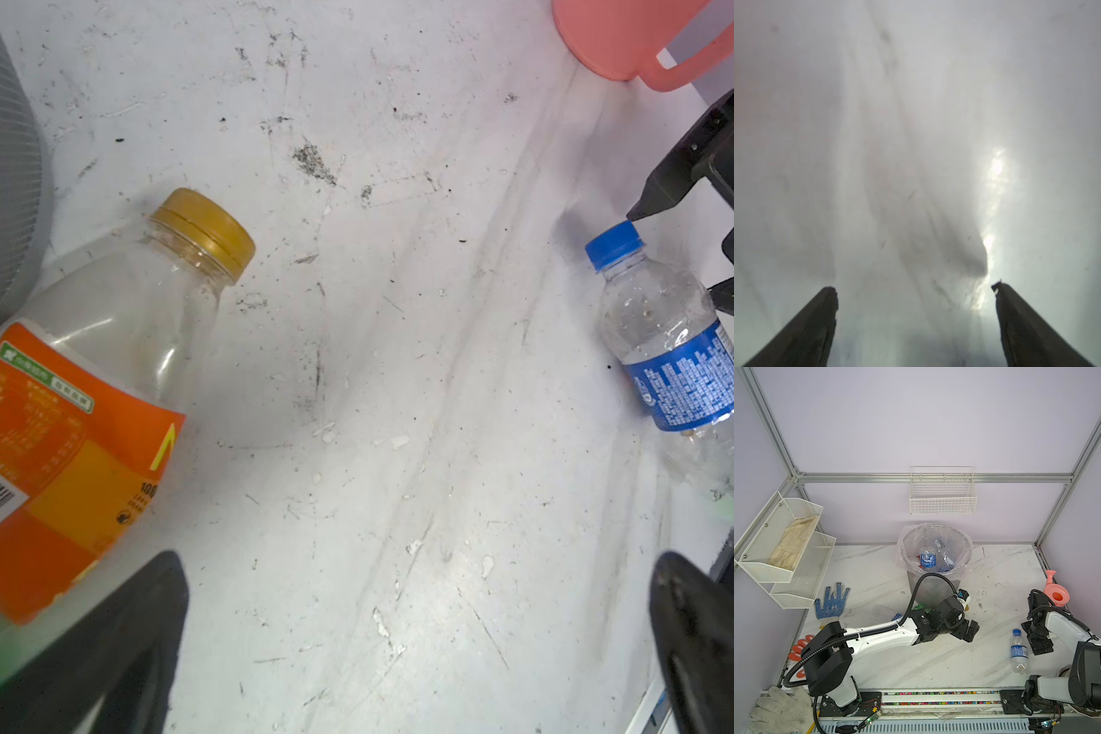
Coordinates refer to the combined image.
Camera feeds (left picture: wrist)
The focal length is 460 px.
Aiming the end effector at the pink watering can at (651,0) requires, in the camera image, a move up.
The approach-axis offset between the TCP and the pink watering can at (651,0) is 0.307 m.
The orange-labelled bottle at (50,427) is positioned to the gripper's left.
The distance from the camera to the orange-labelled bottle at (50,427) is 0.166 m.
